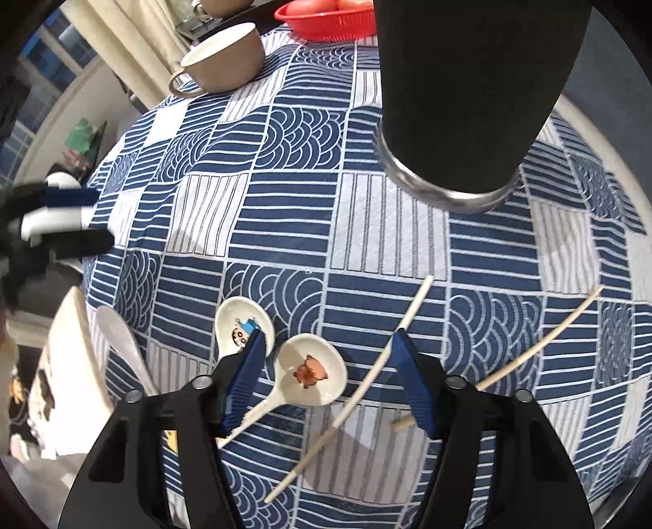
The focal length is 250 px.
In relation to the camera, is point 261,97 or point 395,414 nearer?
point 395,414

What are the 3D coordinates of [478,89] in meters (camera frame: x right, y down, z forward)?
(0.063, -0.074, 0.068)

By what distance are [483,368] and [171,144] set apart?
366 millimetres

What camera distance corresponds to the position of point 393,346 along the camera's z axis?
4.51 inches

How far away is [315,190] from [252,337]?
111mm

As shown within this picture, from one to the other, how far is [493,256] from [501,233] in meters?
0.018

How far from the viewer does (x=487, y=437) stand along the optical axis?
0.350 feet

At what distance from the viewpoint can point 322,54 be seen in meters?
0.224

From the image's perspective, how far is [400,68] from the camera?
8.7 cm

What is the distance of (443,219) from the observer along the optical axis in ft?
0.488

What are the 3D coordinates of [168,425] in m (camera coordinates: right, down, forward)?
(-0.054, 0.054, 0.061)

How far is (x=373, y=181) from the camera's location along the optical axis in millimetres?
165

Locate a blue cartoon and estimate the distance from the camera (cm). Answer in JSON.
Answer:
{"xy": [241, 326], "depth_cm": 15.1}

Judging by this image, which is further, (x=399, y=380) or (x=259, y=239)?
(x=259, y=239)

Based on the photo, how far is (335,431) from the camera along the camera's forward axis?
0.128 meters

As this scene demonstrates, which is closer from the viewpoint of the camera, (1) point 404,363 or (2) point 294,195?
(1) point 404,363

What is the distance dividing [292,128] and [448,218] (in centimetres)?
14.7

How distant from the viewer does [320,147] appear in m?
0.181
